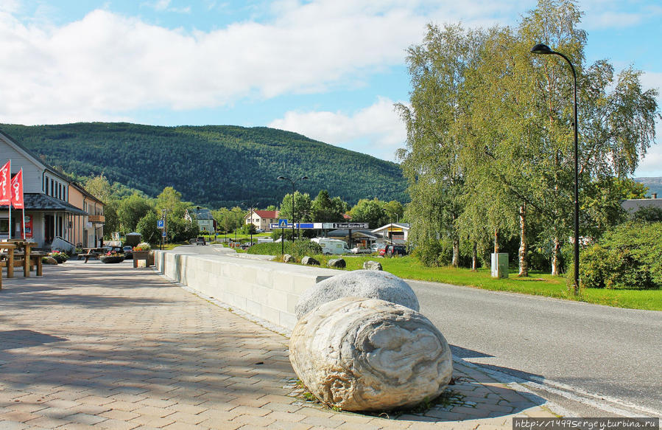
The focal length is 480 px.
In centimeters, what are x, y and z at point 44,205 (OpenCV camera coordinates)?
(-2101, -70, 3556)

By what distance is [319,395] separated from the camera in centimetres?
412

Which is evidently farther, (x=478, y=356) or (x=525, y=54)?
(x=525, y=54)

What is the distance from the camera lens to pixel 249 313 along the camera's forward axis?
30.9 feet

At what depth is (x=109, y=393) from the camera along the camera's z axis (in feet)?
14.3

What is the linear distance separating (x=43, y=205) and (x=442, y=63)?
29754mm

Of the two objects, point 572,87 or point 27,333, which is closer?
point 27,333

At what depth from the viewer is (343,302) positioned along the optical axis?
180 inches

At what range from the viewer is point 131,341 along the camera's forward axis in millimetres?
6801

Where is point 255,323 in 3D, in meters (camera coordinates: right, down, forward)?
(-1.31, 1.86, 8.34)

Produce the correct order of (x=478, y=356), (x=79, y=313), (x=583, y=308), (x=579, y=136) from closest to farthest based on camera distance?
(x=478, y=356)
(x=79, y=313)
(x=583, y=308)
(x=579, y=136)

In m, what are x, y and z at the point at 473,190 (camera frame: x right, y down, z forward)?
(7.22, -1.23, 24.62)

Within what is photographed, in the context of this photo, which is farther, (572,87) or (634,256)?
(572,87)

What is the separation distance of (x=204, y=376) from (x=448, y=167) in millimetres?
25945

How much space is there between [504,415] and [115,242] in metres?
58.4

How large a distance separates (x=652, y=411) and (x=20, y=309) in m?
10.7

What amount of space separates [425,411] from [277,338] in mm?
3354

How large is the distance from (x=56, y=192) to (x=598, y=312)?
45518mm

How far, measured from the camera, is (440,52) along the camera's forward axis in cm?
2973

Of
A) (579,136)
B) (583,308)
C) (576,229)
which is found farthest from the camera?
(579,136)

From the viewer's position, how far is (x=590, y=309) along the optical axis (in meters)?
12.1

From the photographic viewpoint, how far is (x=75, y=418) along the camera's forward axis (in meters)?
3.71

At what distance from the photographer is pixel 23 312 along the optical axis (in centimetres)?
948
